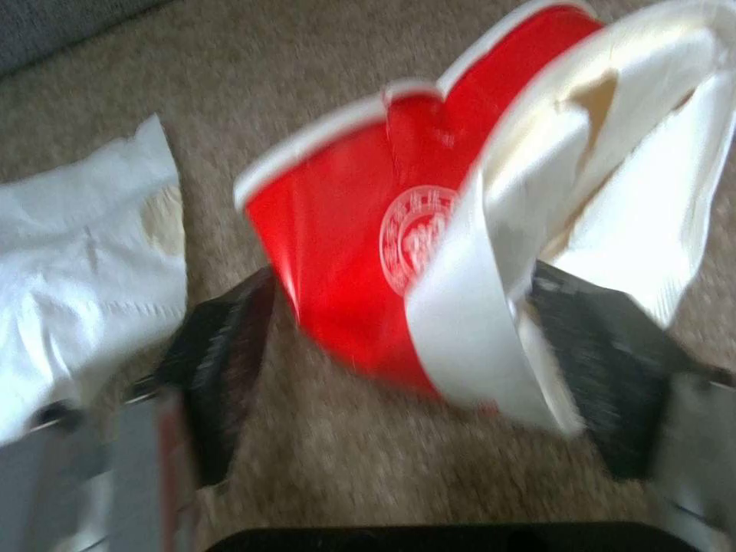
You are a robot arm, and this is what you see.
Prompt: Estimate the camera's range to the spot at column 73, row 326. [cm] No need to be exact.
Response: 10

Prompt: Estimate the camera's range to the spot at column 50, row 373. [cm] No need to be exact.
Response: 10

Prompt: Estimate the camera's range to the spot at column 64, row 323. [cm] No need to be exact.
Response: 10

Prompt: Estimate the camera's range to the spot at column 70, row 242. [cm] No need to be exact.
Response: 12

Prompt: Estimate the camera's range to the spot at column 82, row 368. [cm] No need to be exact.
Response: 10

Prompt: Estimate the camera's range to the spot at column 464, row 37. [cm] No need to be exact.
Response: 19

Prompt: Work out how far the spot at column 582, row 477 is from the camera's viewpoint. [cm] No need to be exact.
Response: 12

Prompt: Report the point-to-point distance between the spot at column 73, row 326 and the spot at column 50, row 373. [cm] No need to be exact.
Response: 1

